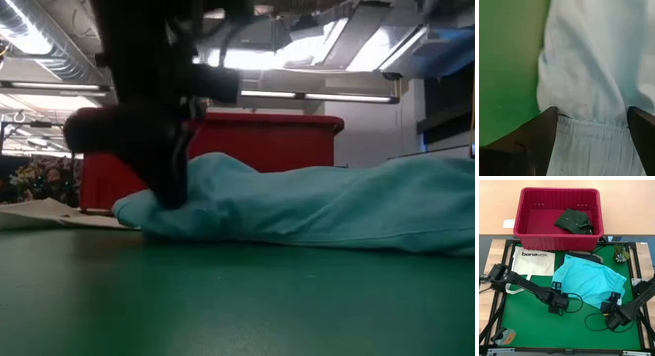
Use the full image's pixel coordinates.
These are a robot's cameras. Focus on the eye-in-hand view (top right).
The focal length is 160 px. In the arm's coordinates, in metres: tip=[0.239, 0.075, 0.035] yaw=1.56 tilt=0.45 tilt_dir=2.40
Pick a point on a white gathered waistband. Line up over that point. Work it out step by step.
White gathered waistband: at (589, 146)
Going straight down, the gripper lands at: (594, 115)
Offset right in the picture: about -0.004 m
Offset up in the picture: about -0.022 m
Picture right, in the arm's axes = (cos(yaw), sin(yaw)) = (cos(1.56), sin(1.56)) = (0.011, 1.000)
Picture up, in the arm's axes = (-sin(yaw), cos(yaw)) = (-1.000, 0.011)
Move = offset right * picture right + offset up * picture up = -0.004 * (0.011, 1.000) + (-0.022) * (-1.000, 0.011) = (0.022, -0.004) m
New position = tip + move = (0.239, 0.075) + (0.022, -0.004) = (0.261, 0.071) m
Length of the move = sqrt(0.022^2 + (-0.004)^2) = 0.022 m
Lined up before the move (within 0.02 m)? 0.022 >= 0.02, so no
